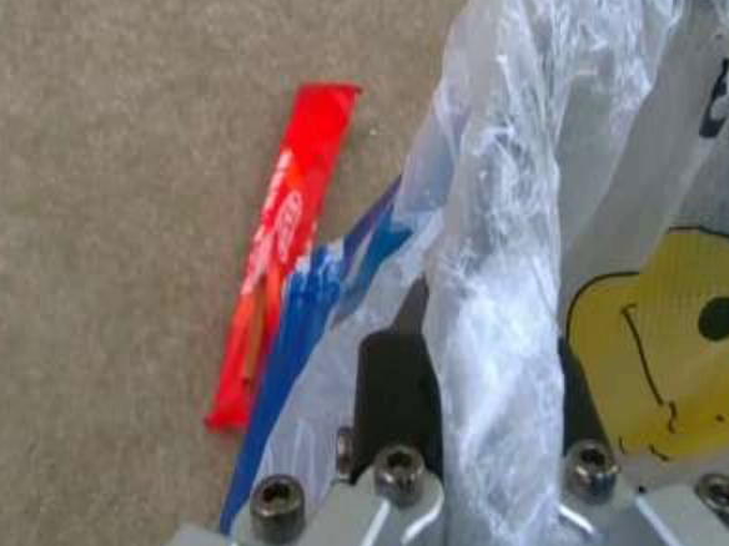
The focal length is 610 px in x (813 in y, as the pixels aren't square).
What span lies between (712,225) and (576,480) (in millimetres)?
133

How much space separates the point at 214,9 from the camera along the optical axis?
0.490m

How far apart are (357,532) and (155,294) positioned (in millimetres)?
351

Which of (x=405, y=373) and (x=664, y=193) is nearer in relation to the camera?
(x=405, y=373)

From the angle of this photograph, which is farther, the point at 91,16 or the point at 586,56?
the point at 91,16

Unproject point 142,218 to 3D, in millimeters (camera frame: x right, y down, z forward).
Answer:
(-146, -26, 416)

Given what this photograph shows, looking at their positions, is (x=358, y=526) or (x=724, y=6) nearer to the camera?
(x=358, y=526)

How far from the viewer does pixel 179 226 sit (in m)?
0.425

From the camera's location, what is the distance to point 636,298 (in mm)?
213

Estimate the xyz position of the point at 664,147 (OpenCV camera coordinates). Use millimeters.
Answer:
(87, -27, 174)

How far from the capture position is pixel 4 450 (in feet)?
1.130

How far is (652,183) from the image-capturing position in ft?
0.600

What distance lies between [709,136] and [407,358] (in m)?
0.117

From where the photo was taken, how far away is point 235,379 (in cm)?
39.6

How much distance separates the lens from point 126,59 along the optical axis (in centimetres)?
44.7

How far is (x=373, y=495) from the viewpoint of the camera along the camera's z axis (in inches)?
3.38

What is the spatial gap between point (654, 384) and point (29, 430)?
32.8 centimetres

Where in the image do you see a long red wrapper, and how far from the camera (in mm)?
(281, 248), 424 mm
